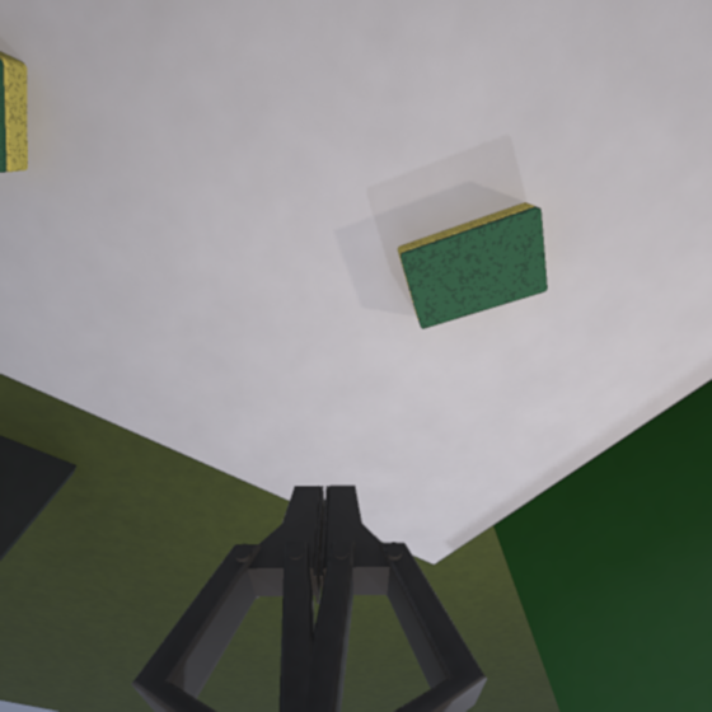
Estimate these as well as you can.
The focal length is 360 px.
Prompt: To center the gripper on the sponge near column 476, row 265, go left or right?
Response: right

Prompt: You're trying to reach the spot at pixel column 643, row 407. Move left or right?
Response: right

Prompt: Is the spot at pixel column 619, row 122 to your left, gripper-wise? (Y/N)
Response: N

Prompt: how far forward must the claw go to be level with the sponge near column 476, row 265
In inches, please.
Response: approximately 7.8 inches

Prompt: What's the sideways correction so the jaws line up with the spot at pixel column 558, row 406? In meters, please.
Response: 0.234 meters right

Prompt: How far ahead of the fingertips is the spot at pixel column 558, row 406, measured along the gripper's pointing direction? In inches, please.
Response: approximately 8.7 inches

